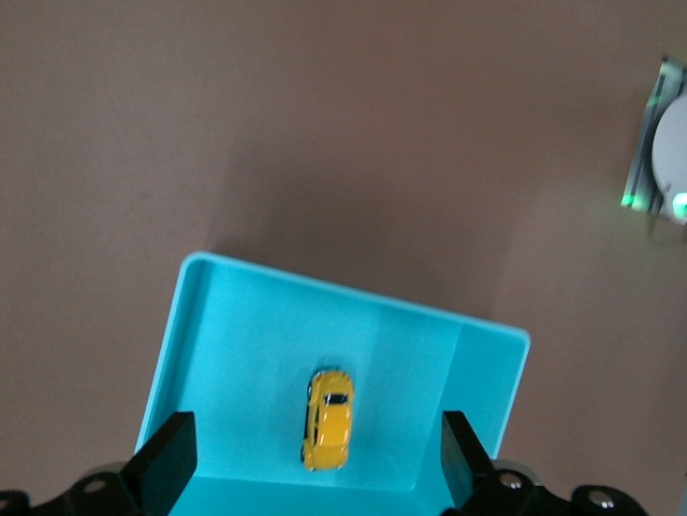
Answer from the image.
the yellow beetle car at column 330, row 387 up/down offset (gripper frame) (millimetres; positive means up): -80
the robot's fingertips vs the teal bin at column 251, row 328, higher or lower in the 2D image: lower
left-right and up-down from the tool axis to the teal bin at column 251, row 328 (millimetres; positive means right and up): -83, -23
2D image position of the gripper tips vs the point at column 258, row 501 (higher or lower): higher
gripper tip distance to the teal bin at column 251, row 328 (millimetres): 256
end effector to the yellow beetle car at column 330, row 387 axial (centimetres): 23.5
